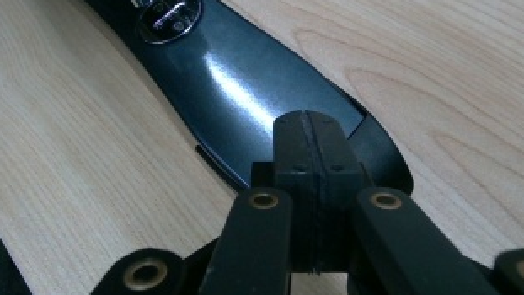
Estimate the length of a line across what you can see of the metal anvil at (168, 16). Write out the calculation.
Actual span ~ 2.4 cm
Edge pixels: (140, 16), (199, 16)
Span in pixels = 199 - 140 = 59 px
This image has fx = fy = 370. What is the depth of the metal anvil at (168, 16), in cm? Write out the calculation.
Distance = focal length * actual span / span in pixels = 370 * 2.4 / 59 = 15.1 cm
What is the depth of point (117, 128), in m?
0.145
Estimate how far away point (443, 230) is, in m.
0.115
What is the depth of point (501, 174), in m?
0.120
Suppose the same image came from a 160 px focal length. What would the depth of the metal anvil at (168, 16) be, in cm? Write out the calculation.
Distance = focal length * actual span / span in pixels = 160 * 2.4 / 59 = 6.5 cm
